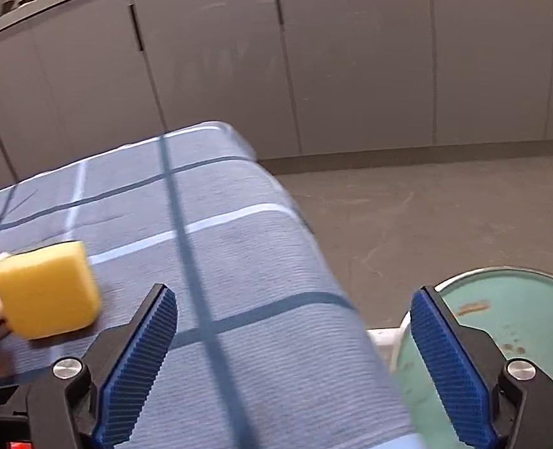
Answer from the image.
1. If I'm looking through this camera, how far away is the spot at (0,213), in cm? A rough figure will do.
38 cm
